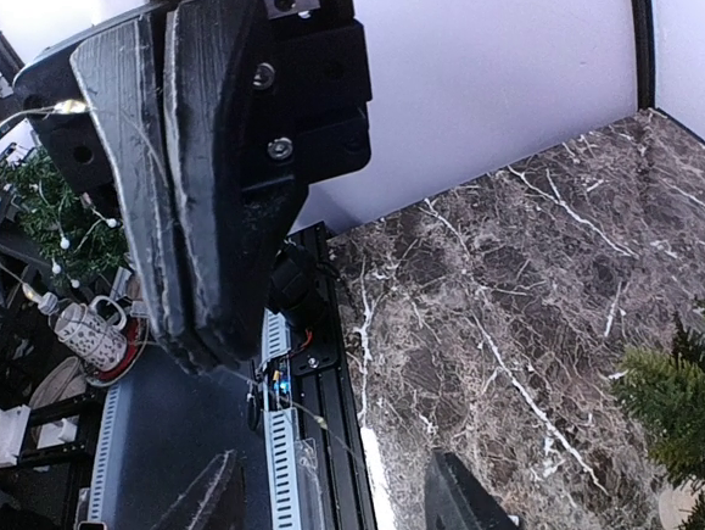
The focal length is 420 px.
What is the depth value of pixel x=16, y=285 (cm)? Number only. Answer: 270.8
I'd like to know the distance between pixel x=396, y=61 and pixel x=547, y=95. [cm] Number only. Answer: 29.8
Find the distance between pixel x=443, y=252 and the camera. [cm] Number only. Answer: 61.9
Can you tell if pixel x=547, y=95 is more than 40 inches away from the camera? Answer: Nope
